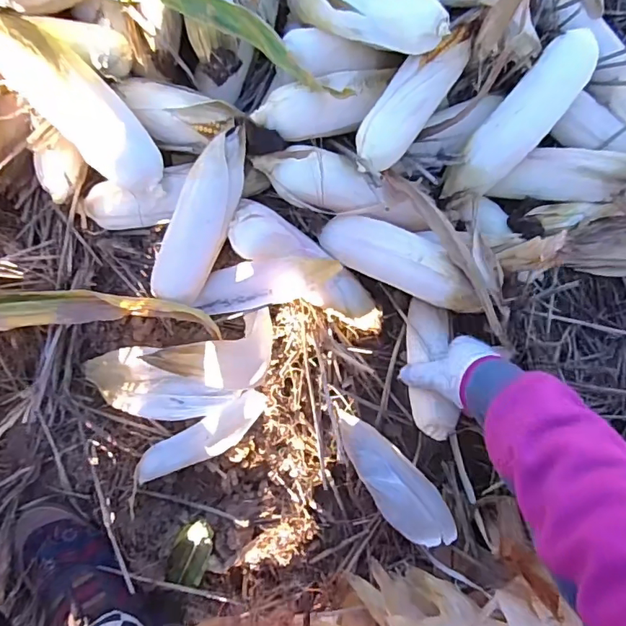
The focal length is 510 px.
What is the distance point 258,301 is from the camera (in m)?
0.596

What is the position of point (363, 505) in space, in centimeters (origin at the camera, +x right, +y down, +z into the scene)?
(6.2, 23.5, 62.4)

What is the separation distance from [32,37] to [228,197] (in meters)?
0.238

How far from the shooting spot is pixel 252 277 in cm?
59.1

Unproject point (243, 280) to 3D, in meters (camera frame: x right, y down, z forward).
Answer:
(-0.081, -0.037, 0.595)

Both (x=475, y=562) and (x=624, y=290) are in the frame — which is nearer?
(x=475, y=562)

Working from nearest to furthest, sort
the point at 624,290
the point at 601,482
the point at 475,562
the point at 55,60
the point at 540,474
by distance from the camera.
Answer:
the point at 601,482, the point at 540,474, the point at 55,60, the point at 475,562, the point at 624,290

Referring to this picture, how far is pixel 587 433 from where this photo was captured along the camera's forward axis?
15.04 inches

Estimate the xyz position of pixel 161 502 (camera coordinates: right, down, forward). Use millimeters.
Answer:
(-176, 219, 594)

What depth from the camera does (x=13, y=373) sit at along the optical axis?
2.074ft

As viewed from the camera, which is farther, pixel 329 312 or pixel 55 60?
pixel 329 312

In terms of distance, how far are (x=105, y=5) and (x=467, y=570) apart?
0.762 meters

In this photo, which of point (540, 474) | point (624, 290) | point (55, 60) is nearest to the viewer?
point (540, 474)

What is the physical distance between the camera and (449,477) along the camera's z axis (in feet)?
2.003

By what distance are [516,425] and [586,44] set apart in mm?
449

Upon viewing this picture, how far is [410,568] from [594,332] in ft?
1.190

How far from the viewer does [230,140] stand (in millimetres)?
523

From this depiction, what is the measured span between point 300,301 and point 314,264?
0.072m

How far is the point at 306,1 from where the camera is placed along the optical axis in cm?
54.4

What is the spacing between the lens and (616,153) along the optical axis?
582 millimetres

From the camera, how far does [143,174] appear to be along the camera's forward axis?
55.4 cm

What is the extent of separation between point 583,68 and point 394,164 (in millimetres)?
238

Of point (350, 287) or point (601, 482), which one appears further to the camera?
point (350, 287)
